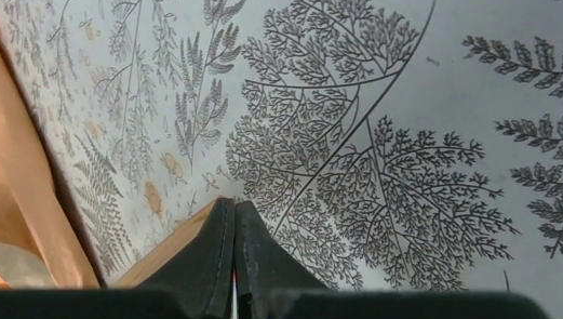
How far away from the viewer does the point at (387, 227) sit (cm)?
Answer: 14.9 centimeters or so.
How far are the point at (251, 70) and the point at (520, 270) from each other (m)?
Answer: About 0.105 meters apart.
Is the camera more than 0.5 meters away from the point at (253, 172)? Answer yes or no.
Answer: no
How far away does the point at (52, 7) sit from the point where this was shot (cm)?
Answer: It's 29.8 centimeters away.
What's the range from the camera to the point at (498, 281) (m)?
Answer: 0.127 meters or so.
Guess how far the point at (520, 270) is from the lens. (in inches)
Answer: Looks like 4.8 inches.
